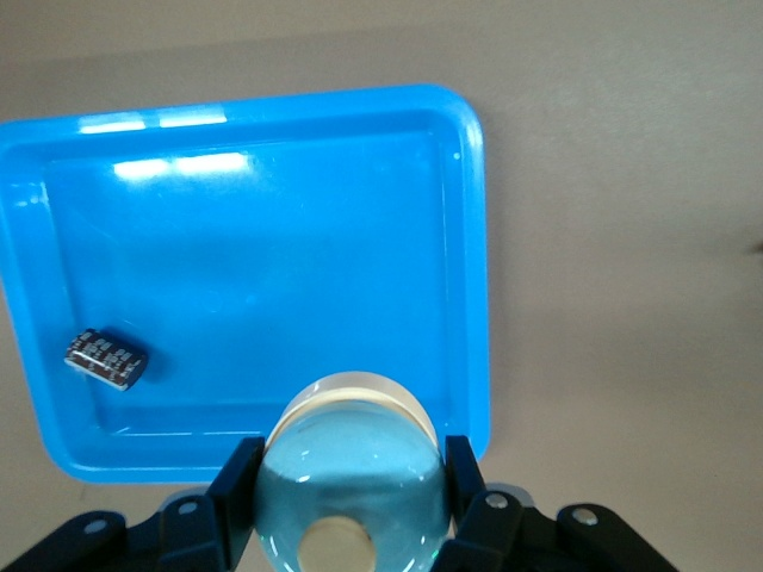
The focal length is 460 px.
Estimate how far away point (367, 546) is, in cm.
11.2
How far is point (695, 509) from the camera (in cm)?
35.1
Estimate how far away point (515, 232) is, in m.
0.31
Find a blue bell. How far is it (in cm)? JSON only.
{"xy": [348, 447], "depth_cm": 12.3}
